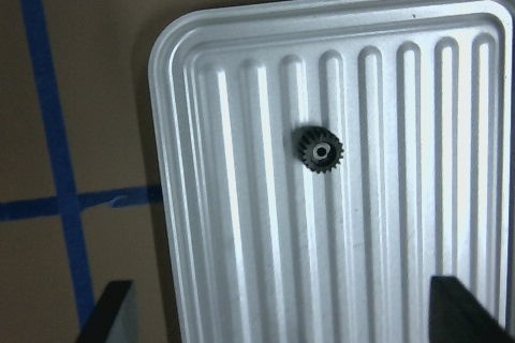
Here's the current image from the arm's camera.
- lateral move to align with the ribbed tray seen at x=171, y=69: Left by 4.7 cm
- finger alignment to the gear: Right by 2.6 cm; up by 2.8 cm
- the ribbed tray forward separation from fingertips along the tool axis: 8.9 cm
